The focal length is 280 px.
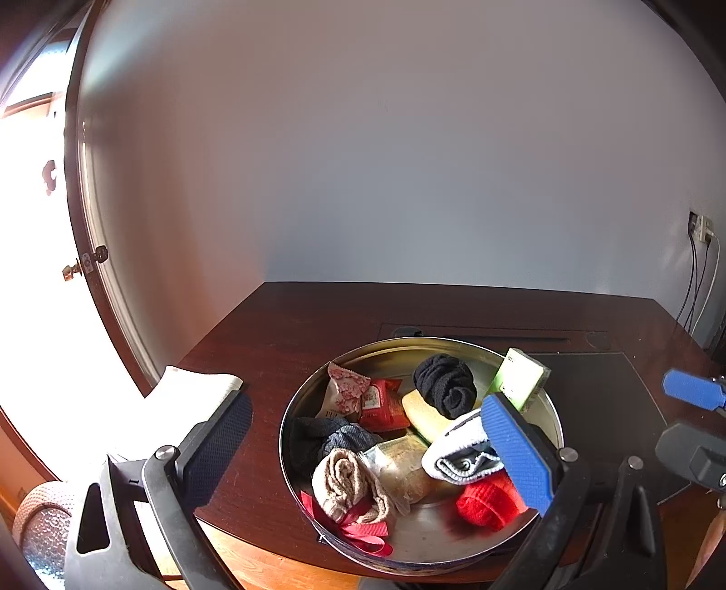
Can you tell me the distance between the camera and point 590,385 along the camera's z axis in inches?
11.94

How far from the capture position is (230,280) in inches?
29.86

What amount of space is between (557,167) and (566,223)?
0.131 meters

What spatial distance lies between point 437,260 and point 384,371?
35.7 cm

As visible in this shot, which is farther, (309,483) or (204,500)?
(309,483)

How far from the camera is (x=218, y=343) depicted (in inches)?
18.92

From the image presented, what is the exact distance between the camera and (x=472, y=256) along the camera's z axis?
0.588 metres

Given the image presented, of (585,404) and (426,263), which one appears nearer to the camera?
(585,404)

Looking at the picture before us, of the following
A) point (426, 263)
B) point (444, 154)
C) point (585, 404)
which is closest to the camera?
point (585, 404)

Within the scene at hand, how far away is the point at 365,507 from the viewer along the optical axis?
160 mm

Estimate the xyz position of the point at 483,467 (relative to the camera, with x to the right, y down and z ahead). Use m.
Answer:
(0.083, 0.110, 0.161)

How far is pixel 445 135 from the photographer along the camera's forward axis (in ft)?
1.548

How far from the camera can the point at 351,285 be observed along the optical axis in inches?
26.32

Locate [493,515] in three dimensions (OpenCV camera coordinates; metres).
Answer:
(0.097, 0.155, 0.151)

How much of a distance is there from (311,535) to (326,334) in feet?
1.114

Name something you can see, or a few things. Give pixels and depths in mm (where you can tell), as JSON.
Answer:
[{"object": "red packet", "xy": [383, 404], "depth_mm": 296}, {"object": "red sock", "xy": [488, 502], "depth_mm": 154}, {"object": "black sock roll", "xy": [447, 379]}, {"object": "yellow sponge", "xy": [422, 410]}, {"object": "round metal tin", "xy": [290, 408], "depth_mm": 253}, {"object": "beige sock roll", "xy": [345, 480], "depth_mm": 172}]

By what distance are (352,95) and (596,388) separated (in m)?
0.704

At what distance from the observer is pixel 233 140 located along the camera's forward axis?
1.802ft
